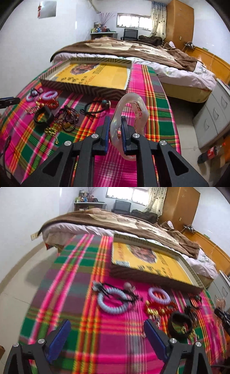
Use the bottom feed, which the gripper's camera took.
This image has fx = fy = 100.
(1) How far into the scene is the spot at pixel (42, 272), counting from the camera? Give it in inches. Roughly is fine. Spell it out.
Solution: Thirty-four inches
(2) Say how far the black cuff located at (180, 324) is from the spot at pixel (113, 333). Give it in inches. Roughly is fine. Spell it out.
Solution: Six inches
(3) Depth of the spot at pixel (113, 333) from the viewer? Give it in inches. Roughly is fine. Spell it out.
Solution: Five inches
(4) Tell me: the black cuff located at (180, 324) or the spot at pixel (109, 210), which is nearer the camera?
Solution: The black cuff located at (180, 324)
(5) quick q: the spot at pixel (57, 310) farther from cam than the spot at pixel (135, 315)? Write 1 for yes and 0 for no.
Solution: 0
